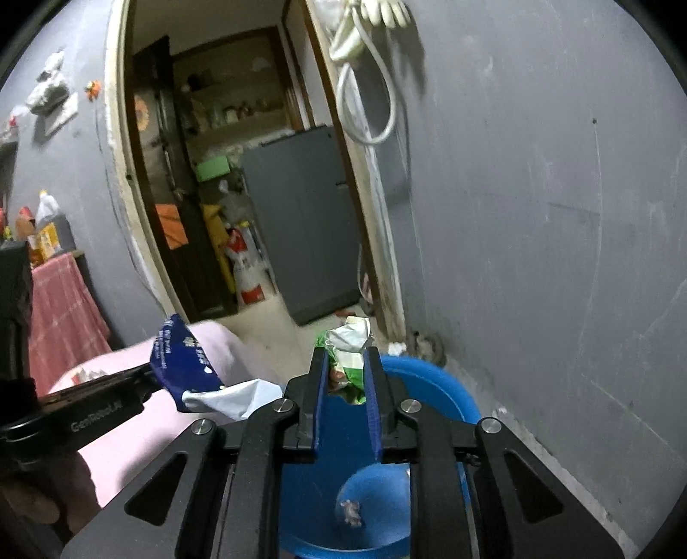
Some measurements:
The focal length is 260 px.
<question>What is the distance between the camera and pixel (487, 376)?</question>
<answer>The depth is 26.3 inches.</answer>
<question>What is the distance between the camera and pixel (287, 150)?</question>
<answer>The depth is 38.5 inches.</answer>
<question>What is the distance between the camera and pixel (314, 78)?</question>
<answer>The depth is 47.9 inches.</answer>
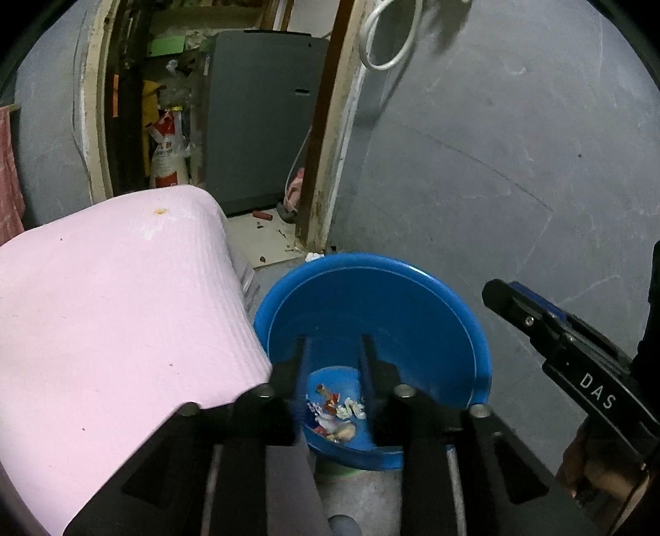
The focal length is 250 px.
<question>What is the distance between the camera and pixel (221, 417)?</question>
<answer>The depth is 2.8 inches.</answer>
<question>What is the distance between the camera and pixel (297, 420)?</question>
<answer>The depth is 3.0 inches.</answer>
<question>What is the distance between the camera and pixel (394, 282)?</question>
<answer>The depth is 13.7 inches.</answer>
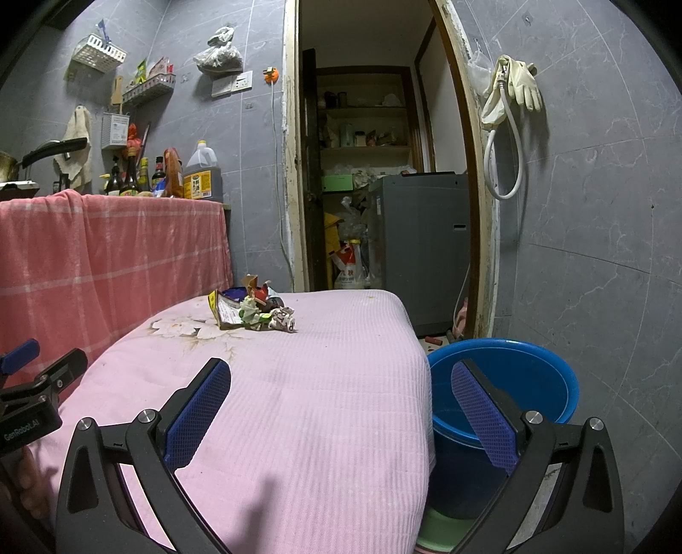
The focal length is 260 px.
<question>What is the distance between the camera and pixel (215, 226)?</question>
<answer>The depth is 28.7 inches.</answer>
<question>What is the distance between the camera and pixel (467, 439)?</question>
<answer>The depth is 9.1 inches.</answer>
<question>What is the distance between the camera and pixel (303, 278)?</question>
<answer>The depth is 36.2 inches.</answer>
